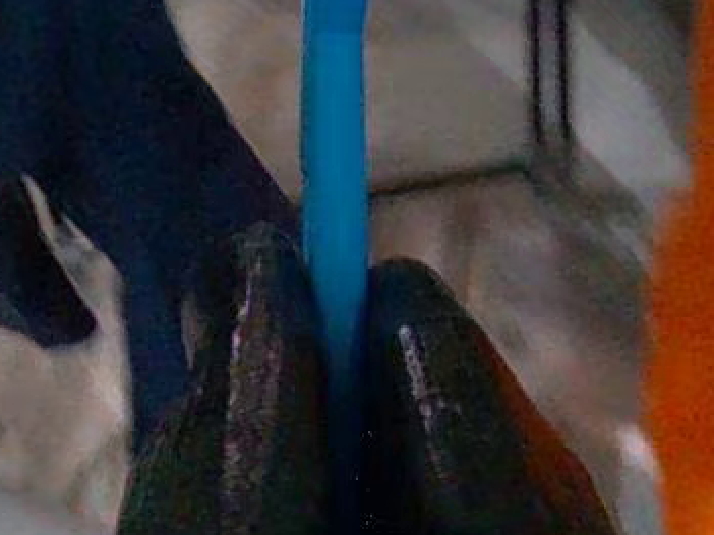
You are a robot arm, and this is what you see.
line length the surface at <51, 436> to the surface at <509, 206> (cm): 54.3
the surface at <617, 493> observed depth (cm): 73.9
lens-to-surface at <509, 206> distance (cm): 92.9
